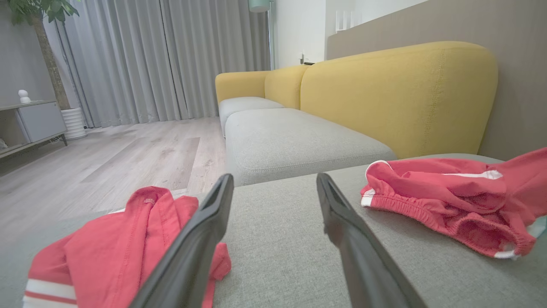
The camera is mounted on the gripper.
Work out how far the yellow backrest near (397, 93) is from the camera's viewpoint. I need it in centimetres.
Around 74.7 cm.
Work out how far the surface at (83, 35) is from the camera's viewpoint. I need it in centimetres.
Around 266.4 cm.
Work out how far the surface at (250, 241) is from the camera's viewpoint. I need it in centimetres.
Around 26.3 cm.
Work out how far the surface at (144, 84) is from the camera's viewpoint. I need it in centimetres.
Around 305.3 cm.
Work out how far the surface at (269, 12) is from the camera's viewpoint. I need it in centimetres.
Around 306.0 cm.
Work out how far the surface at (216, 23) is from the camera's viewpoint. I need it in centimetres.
Around 305.6 cm.
